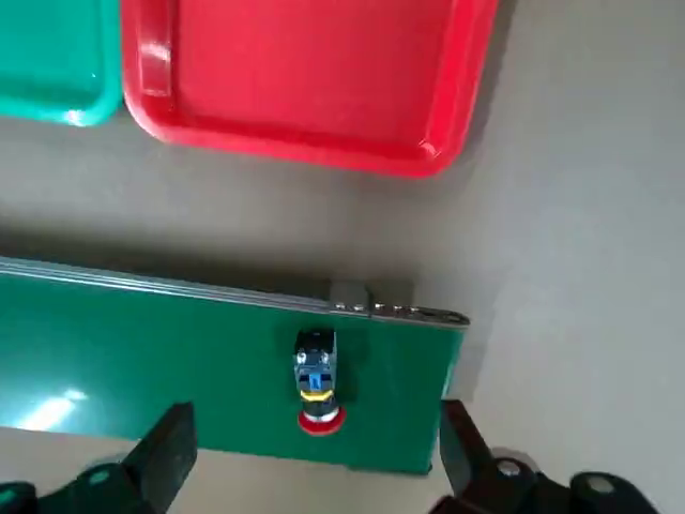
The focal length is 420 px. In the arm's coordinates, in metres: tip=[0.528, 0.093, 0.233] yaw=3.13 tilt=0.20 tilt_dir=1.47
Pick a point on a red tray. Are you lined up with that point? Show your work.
Red tray: at (362, 85)
Going straight down, the gripper lands at: (339, 240)
Error right in the image: about 0.019 m
Error up in the image: about 0.131 m
Image right, in the arm's axes = (cos(yaw), sin(yaw)) = (cos(3.13), sin(3.13)) = (-1.000, 0.012)
Image up, in the arm's axes = (-sin(yaw), cos(yaw)) = (-0.012, -1.000)
Move = error right * image right + error up * image up = 0.019 * (-1.000, 0.012) + 0.131 * (-0.012, -1.000) = (-0.021, -0.131) m
Goal = tip + move = (0.528, 0.093) + (-0.021, -0.131) = (0.507, -0.038) m
Length of the move = sqrt((-0.021)^2 + (-0.131)^2) = 0.133 m
Lined up (within 0.02 m)? 0.133 >= 0.02, so no
